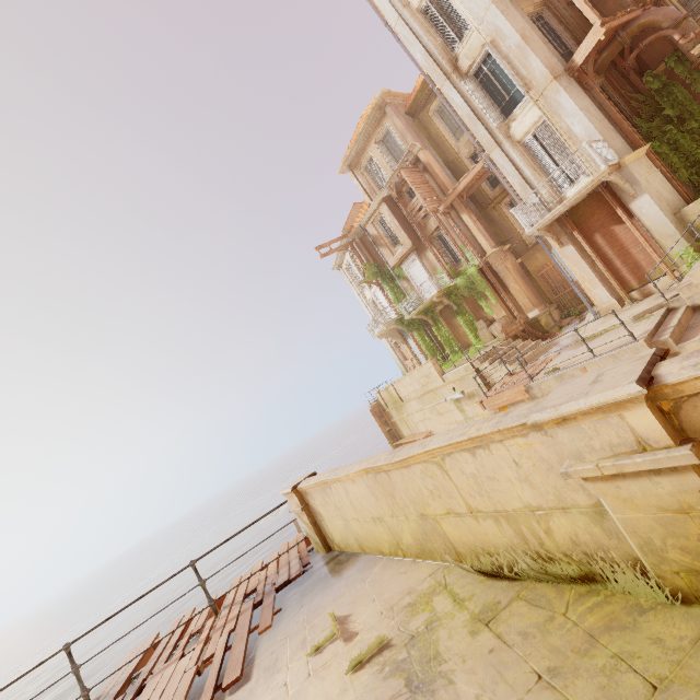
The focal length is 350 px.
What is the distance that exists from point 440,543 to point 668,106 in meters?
16.7

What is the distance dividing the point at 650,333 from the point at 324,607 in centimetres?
1024

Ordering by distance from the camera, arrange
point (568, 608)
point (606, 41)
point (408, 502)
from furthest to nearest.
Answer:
point (606, 41) > point (408, 502) > point (568, 608)

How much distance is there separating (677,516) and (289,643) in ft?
12.6

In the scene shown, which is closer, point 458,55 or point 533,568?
point 533,568

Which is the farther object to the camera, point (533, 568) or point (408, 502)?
point (408, 502)

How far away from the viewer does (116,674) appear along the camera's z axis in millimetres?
5727

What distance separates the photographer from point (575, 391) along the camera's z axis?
2.05 meters

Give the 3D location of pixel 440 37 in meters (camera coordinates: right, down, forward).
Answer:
(3.95, -13.67, 15.32)

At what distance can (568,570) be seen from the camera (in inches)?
93.8

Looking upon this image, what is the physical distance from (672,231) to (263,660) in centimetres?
1574

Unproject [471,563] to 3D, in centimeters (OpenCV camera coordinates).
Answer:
(101, 176, 289)

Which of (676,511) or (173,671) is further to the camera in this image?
(173,671)

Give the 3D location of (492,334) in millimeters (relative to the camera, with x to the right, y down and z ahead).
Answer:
(8889, -988, 21797)

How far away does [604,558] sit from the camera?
223cm

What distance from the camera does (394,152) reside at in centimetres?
2364

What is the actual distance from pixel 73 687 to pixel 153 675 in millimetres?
50868

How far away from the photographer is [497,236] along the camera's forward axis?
2170 cm

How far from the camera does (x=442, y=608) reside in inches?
115

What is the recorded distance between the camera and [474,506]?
294 centimetres

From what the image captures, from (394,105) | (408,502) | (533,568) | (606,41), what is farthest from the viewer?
(394,105)

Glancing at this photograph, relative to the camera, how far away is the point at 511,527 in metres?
2.71

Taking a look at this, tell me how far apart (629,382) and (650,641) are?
1.35 m
